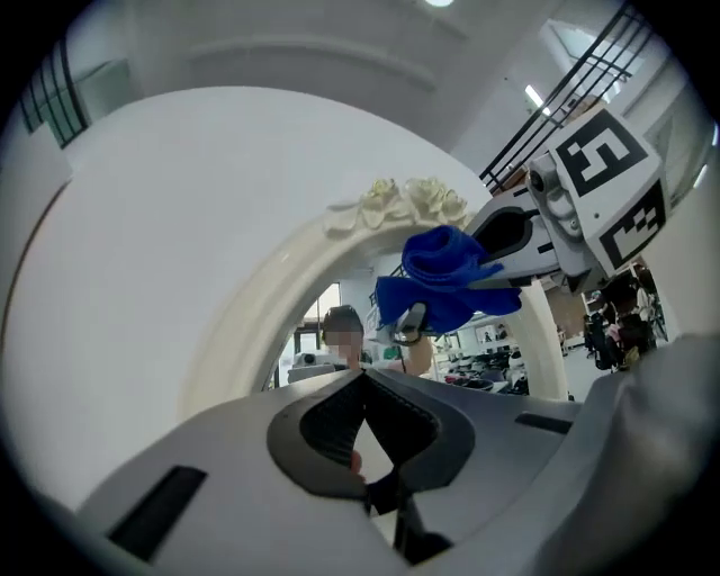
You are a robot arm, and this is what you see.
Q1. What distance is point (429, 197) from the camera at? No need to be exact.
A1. Approx. 0.19 metres.

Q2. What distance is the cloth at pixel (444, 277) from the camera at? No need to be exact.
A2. Approx. 0.13 metres.

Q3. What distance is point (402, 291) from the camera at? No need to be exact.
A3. Approx. 0.17 metres.

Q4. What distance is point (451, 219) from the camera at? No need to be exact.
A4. Approx. 0.21 metres.

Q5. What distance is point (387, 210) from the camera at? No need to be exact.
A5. Approx. 0.17 metres.

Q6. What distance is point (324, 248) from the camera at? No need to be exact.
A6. Approx. 0.14 metres.

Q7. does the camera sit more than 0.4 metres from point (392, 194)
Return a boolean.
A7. False

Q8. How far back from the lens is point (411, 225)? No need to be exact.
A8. Approx. 0.19 metres.

